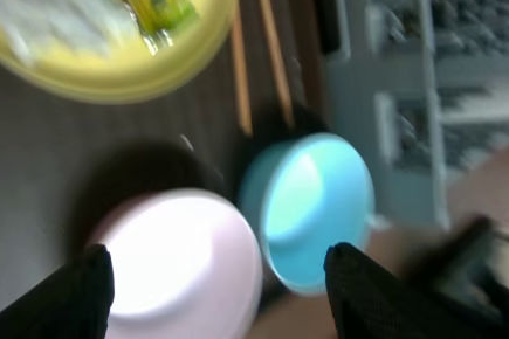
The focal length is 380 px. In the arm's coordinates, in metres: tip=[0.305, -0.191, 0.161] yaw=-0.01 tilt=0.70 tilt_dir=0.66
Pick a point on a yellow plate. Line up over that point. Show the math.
Yellow plate: at (132, 76)
Going straight down, the gripper lands at: (64, 172)
Offset right in the picture ≈ 0.041 m
Offset up in the picture ≈ 0.060 m
Picture right, in the arm's axes = (cos(yaw), sin(yaw)) = (cos(-0.01), sin(-0.01)) = (1.000, -0.010)
Picture up, in the arm's axes = (-sin(yaw), cos(yaw)) = (0.010, 1.000)
Move = offset right * picture right + offset up * picture up = 0.041 * (1.000, -0.010) + 0.060 * (0.010, 1.000) = (0.042, 0.060) m
Target = tip + move = (0.305, -0.191) + (0.042, 0.060) = (0.347, -0.131) m
Distance to move = sqrt(0.042^2 + 0.060^2) = 0.073 m
Lined up before moving (within 0.02 m)? 0.073 >= 0.02, so no
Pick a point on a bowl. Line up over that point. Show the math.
Bowl: at (305, 187)
Going straight down, the gripper lands at: (64, 172)
Offset right in the picture ≈ 0.203 m
Offset up in the picture ≈ -0.029 m
Picture right, in the arm's axes = (cos(yaw), sin(yaw)) = (cos(-0.01), sin(-0.01)) = (1.000, -0.010)
Picture up, in the arm's axes = (-sin(yaw), cos(yaw)) = (0.010, 1.000)
Move = offset right * picture right + offset up * picture up = 0.203 * (1.000, -0.010) + (-0.029) * (0.010, 1.000) = (0.203, -0.031) m
Target = tip + move = (0.305, -0.191) + (0.203, -0.031) = (0.508, -0.222) m
Distance to move = sqrt(0.203^2 + (-0.031)^2) = 0.205 m
Lined up before moving (within 0.02 m)? 0.205 >= 0.02, so no
